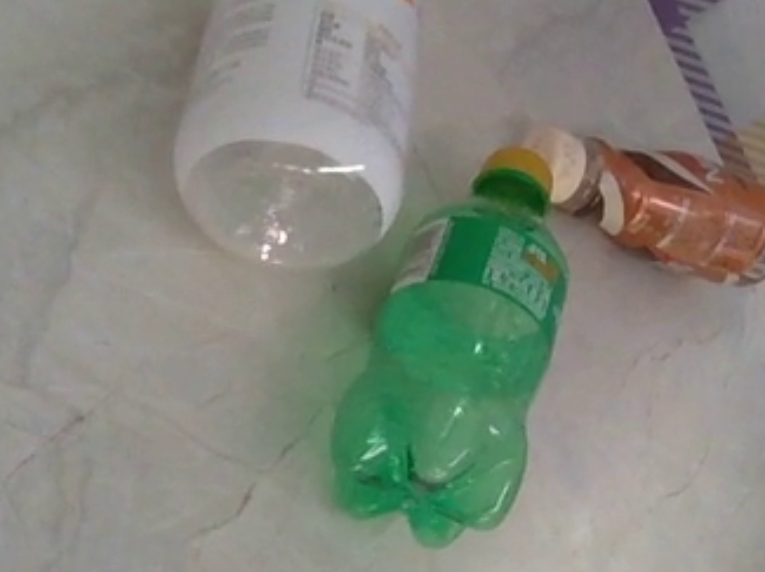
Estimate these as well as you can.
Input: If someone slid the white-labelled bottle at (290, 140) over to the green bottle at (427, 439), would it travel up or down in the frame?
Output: Down.
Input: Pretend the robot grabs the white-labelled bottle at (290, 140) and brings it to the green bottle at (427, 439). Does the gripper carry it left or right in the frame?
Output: Right.
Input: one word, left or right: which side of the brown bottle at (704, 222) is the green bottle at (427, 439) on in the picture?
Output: Left.
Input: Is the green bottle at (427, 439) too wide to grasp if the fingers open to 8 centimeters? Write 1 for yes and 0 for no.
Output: 0
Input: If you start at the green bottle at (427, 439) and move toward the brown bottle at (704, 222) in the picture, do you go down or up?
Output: Up.
